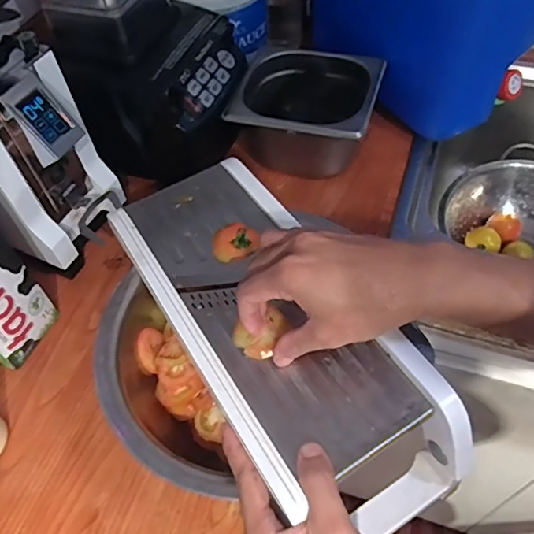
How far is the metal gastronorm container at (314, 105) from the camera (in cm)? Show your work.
Edges: (224, 113), (372, 112)
Physical span ≈ 19.7 cm
Apparent span = √((372 − 224)² + (113 − 112)²) = 148 px
Focal length ≈ 520 px
Depth = focal length × physical span / apparent span = 520 × 19.7 / 148 = 69.2 cm
